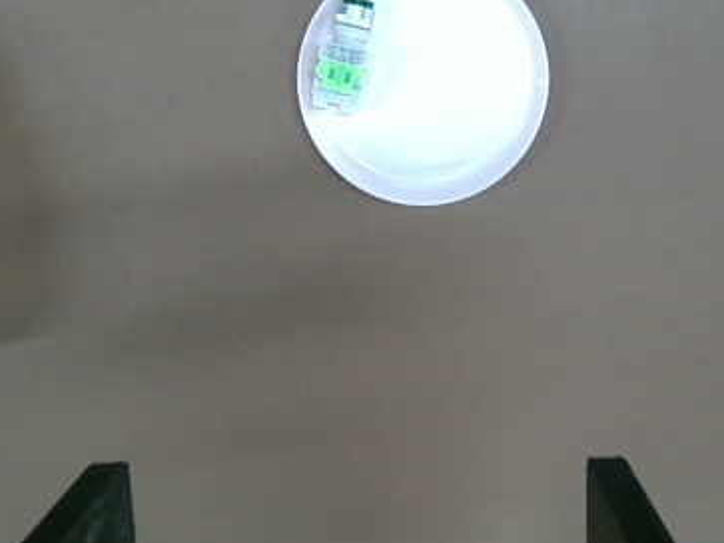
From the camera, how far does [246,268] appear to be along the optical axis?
0.620m

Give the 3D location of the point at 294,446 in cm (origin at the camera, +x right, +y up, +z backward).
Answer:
(-5.5, -14.3, -65.9)

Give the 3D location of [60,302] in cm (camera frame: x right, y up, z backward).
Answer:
(-24.1, -2.3, -64.0)

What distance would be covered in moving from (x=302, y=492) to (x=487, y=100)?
1.173 feet

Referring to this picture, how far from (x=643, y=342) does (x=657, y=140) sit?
0.531 feet

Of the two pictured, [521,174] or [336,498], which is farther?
[336,498]

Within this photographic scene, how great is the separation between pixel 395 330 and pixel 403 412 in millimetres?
70

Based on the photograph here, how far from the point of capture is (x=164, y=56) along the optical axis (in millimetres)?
580

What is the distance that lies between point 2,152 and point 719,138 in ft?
1.813

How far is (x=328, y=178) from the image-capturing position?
596 mm

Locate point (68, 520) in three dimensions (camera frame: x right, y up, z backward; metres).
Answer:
(-0.048, -0.040, -0.134)

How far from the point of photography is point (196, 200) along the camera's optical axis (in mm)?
608

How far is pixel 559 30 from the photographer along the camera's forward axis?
552 mm

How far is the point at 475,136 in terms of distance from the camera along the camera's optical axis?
0.574 m

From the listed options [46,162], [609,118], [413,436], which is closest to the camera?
[609,118]

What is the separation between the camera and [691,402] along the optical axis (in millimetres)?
624

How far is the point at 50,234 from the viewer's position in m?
0.625

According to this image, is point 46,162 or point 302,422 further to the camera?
point 302,422

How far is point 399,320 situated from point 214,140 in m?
0.202

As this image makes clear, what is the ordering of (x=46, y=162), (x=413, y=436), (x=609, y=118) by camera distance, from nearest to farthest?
(x=609, y=118)
(x=46, y=162)
(x=413, y=436)

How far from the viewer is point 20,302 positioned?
2.108 feet

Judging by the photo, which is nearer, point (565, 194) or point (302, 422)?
point (565, 194)

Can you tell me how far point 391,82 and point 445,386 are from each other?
24.7cm
